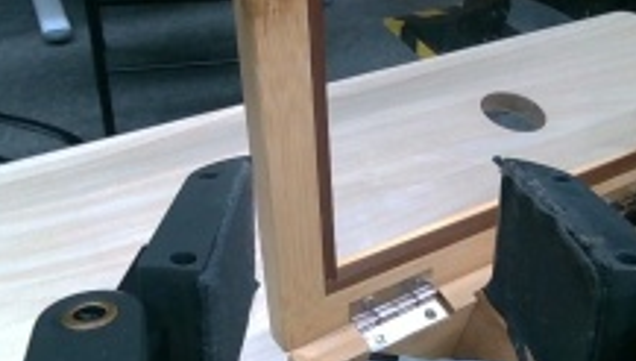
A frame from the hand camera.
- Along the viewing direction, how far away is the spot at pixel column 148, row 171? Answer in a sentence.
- The distance from the camera to the spot at pixel column 148, row 171 comes out to 15.4 inches.
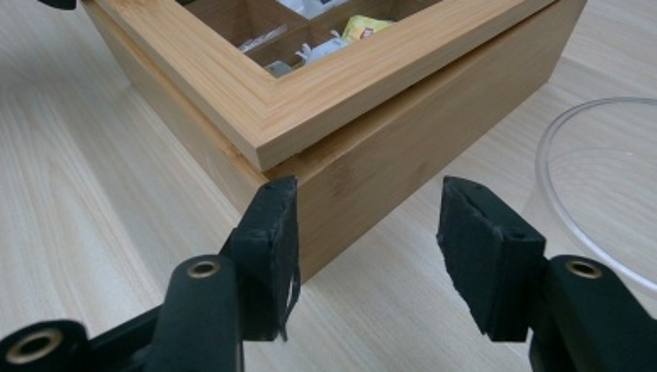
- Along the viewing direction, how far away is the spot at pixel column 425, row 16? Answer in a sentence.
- The distance from the camera to the spot at pixel column 425, row 16 comes out to 6.4 inches.
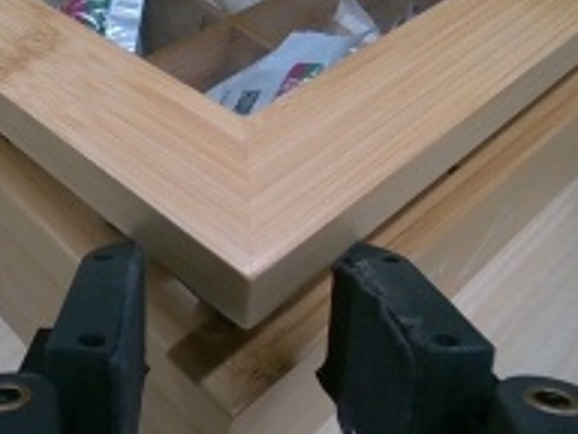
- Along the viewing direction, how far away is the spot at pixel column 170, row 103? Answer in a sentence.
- The distance from the camera to the spot at pixel column 170, row 103 comes out to 3.8 inches.
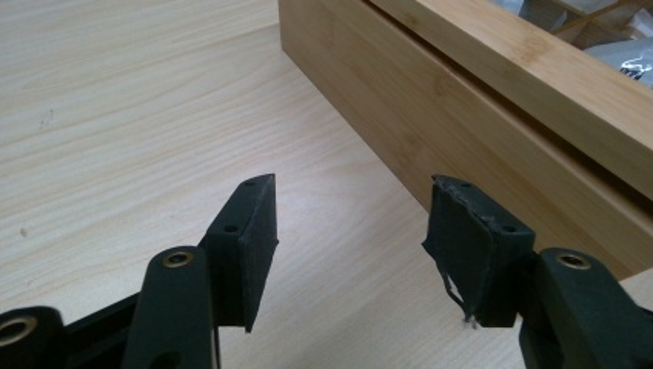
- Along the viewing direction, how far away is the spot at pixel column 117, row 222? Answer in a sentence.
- The distance from the camera to the spot at pixel column 117, row 222 comes out to 6.5 inches.
